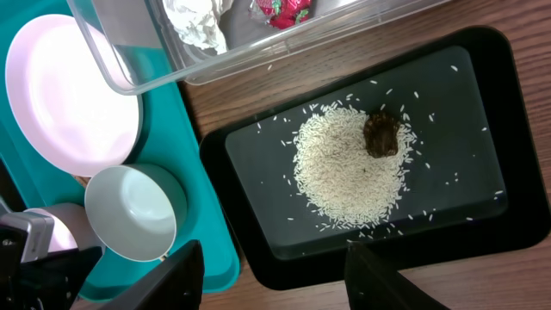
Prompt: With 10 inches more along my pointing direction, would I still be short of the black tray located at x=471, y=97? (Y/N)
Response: N

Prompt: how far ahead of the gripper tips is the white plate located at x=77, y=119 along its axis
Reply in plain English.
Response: The along-axis distance from the fingertips to the white plate located at x=77, y=119 works out to 10.3 inches.

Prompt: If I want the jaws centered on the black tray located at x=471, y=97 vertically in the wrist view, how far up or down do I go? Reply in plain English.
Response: For the arm to point straight at the black tray located at x=471, y=97, its up/down shift in the gripper's own frame is 0.6 inches up.

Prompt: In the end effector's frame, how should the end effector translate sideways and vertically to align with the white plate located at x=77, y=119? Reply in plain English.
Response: The alignment correction needed for the white plate located at x=77, y=119 in the end effector's frame is 9.7 inches to the left and 1.3 inches down.

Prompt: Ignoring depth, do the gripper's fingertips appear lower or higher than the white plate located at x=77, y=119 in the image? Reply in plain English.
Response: The gripper's fingertips are lower in the image.

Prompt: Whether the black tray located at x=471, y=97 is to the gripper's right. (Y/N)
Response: Y

